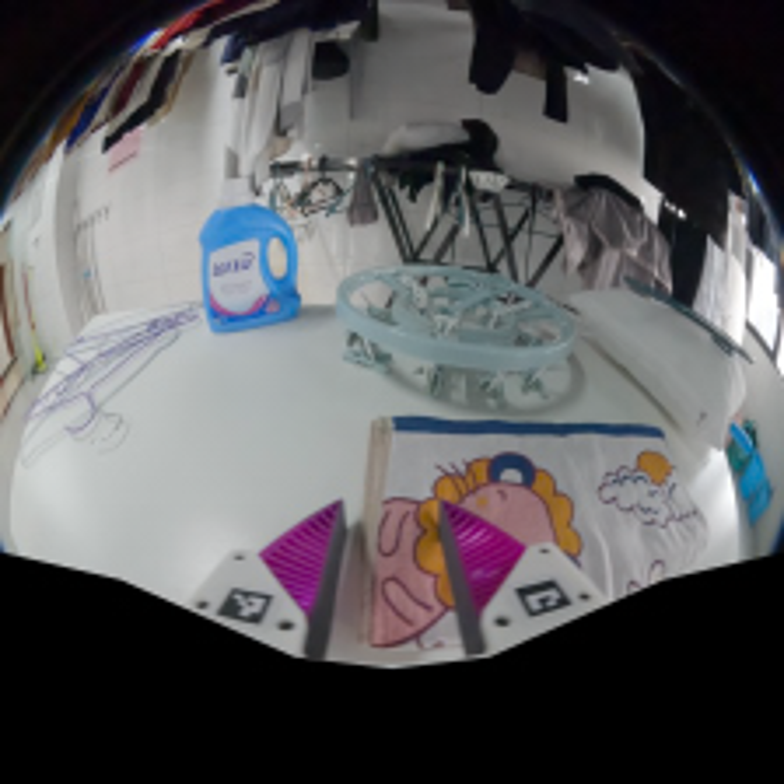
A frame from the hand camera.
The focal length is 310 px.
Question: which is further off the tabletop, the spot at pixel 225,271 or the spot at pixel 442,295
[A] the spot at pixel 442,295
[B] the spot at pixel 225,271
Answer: B

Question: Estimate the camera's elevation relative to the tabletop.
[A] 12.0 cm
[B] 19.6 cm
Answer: B

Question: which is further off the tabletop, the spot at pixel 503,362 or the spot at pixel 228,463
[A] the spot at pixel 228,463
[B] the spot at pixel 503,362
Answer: B

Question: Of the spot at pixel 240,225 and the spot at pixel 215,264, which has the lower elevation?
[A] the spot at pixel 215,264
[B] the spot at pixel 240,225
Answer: A

